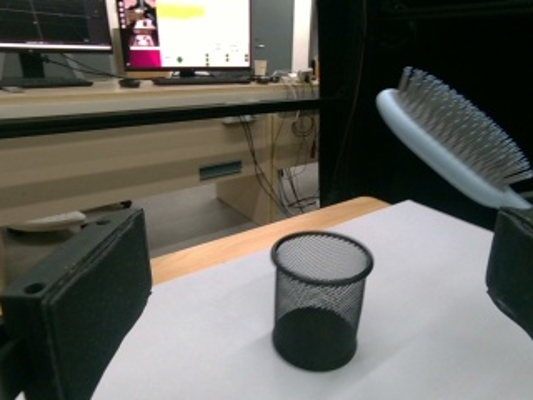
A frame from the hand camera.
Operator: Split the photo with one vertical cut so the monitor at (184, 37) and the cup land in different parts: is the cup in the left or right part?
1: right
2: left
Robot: 1
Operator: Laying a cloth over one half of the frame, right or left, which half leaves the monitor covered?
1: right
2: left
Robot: 2
